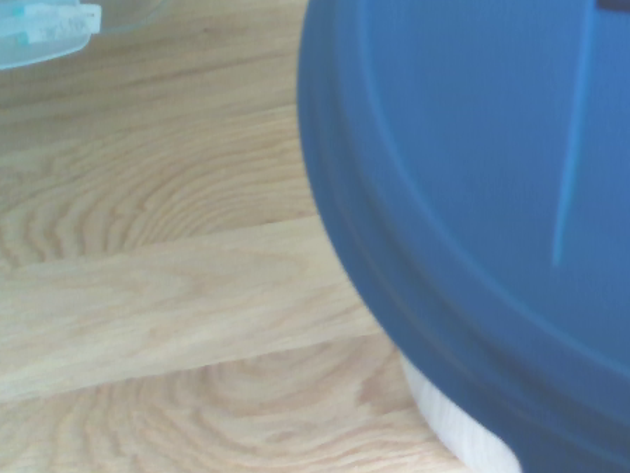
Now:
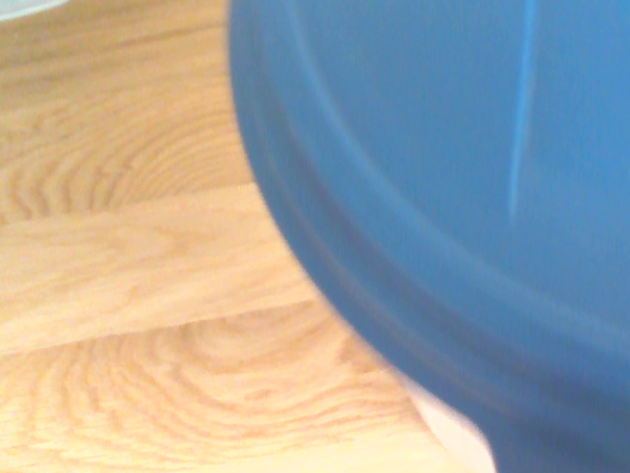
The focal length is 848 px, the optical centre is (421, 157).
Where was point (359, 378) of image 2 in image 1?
[379, 419]
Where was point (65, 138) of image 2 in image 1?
[77, 179]
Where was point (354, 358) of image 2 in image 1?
[373, 399]
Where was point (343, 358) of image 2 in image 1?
[362, 399]
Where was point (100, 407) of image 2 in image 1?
[121, 452]
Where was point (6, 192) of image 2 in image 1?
[19, 235]
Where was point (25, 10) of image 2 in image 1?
[41, 57]
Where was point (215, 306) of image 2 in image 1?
[233, 348]
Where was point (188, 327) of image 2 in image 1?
[208, 370]
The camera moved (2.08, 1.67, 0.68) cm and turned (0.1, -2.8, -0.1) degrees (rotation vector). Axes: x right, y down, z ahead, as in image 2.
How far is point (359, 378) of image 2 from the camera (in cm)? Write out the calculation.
Match in image 1: (379, 419)
Lens distortion: small
With the camera's turn undone = (379, 419) rotated by (-0.1, 2.8, 0.1) degrees = (420, 420)
Shift in x = 420 − 359 = 61 px
Pixels from centre = 420 − 421 = -1 px
Depth = (focal length × move right − pixels from centre × move ahead) ÷ shift = (848 × 2.08 − (-1) × 0.68) ÷ 61 = (1763.84 − (-0.68)) ÷ 61 = 1764.52 ÷ 61 = 28.9 cm
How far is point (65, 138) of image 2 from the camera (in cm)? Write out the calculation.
Match in image 1: (77, 179)
Lens distortion: small
With the camera's turn undone = (77, 179) rotated by (-0.1, 2.8, 0.1) degrees = (124, 180)
Shift in x = 124 − 65 = 59 px
Pixels from centre = 124 − 421 = -297 px
Depth = (focal length × move right − pixels from centre × move ahead) ÷ shift = (848 × 2.08 − (-297) × 0.68) ÷ 59 = (1763.84 − (-201.96)) ÷ 59 = 1965.8 ÷ 59 = 33.3 cm
